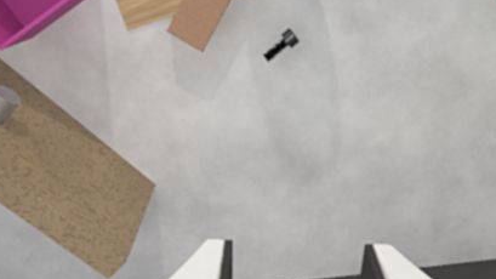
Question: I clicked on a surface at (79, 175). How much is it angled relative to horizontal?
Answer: roughly 90°

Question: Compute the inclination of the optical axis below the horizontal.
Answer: roughly 70°

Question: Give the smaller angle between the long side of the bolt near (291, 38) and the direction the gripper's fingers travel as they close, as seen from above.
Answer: roughly 41°

